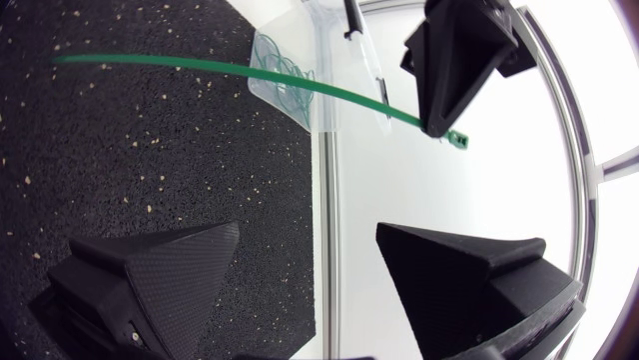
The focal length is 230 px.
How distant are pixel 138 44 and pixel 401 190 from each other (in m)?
0.580

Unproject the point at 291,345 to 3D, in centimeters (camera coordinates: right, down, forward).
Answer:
(-3.6, 33.1, 33.0)

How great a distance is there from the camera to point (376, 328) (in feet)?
1.570

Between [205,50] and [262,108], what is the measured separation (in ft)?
0.446

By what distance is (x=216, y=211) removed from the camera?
0.800 ft

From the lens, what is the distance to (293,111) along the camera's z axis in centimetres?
42.2

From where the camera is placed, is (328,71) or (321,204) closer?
(328,71)

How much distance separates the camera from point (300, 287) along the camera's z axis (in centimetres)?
39.4

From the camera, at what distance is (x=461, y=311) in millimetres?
42

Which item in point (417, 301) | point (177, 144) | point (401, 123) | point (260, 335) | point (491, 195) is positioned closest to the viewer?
point (417, 301)

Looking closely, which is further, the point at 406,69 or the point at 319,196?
the point at 319,196

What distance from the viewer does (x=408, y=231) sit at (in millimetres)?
74

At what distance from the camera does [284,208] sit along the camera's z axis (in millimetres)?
380

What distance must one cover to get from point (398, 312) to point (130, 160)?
0.624 meters

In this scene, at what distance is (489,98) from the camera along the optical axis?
45.7cm

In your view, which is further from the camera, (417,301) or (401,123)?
(401,123)

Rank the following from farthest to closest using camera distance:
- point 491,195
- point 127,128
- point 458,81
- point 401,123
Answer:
point 401,123
point 491,195
point 127,128
point 458,81

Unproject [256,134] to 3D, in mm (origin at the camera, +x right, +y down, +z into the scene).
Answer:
(-80, -51, 330)

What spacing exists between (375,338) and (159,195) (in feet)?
2.015

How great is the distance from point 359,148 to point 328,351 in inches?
22.77

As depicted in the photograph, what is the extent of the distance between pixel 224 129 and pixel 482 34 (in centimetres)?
27.8

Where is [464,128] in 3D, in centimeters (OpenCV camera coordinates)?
(40.0, -10.4, 48.3)

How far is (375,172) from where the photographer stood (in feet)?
1.866
